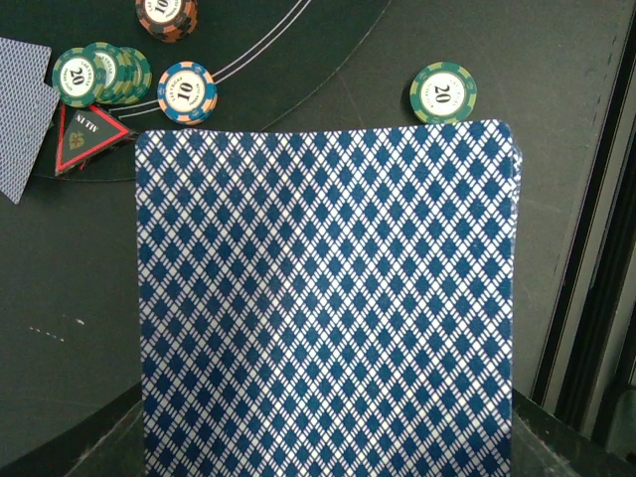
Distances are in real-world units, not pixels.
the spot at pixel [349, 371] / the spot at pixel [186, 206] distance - 39 mm
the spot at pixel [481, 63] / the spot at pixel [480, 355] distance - 239 mm
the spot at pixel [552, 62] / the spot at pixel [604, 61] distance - 30 mm
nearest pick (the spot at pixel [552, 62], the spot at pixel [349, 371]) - The spot at pixel [349, 371]
